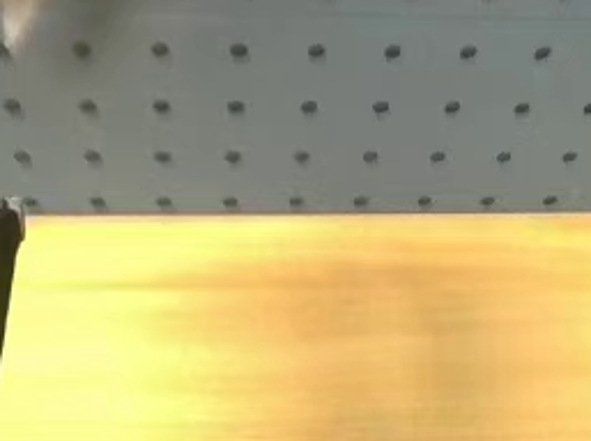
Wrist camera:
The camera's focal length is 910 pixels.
Input: How far off is the surface at (x=194, y=283) from whoever took this picture?
Output: 31.1 cm
Input: Can you tell how far the surface at (x=343, y=51) is from the camera?
Output: 27.4 cm
Input: Give the depth of the surface at (x=435, y=327) relative to the camera.
Output: 30.8 cm
Input: Distance, the surface at (x=270, y=214) to the surface at (x=86, y=416)?
Output: 9.9 cm
